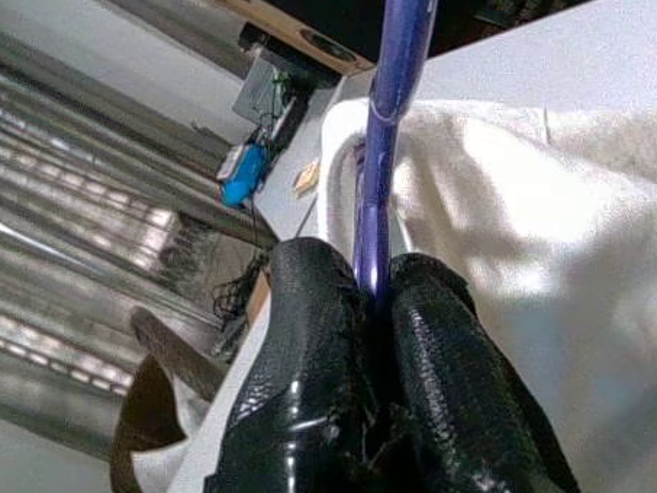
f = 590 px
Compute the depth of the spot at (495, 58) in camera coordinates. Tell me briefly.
I'd estimate 54.5 cm.
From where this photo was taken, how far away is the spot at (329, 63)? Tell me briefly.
Its depth is about 116.0 cm.
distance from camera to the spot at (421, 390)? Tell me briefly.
Around 6.6 cm.
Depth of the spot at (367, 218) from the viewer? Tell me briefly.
The depth is 9.2 cm.
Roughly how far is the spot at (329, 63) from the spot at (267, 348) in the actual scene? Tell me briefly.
About 115.5 cm apart.
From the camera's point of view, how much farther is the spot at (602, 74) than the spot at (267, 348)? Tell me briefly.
I'd say 30.1 cm.
